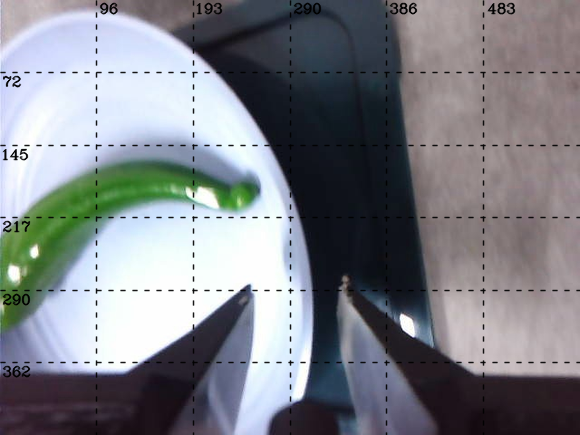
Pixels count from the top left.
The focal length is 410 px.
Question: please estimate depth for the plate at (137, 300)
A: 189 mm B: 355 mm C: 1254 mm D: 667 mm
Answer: A

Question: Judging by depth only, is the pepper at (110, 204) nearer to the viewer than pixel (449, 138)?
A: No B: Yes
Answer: A

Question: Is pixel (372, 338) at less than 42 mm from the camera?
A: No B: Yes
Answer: A

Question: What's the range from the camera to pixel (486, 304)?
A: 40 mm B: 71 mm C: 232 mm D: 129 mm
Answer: D

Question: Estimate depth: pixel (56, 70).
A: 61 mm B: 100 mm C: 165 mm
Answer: C

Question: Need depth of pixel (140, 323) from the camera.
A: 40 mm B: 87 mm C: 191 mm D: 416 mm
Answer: C

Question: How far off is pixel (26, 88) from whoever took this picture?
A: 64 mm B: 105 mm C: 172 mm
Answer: C

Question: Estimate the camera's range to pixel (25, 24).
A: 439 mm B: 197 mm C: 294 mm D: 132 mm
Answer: B

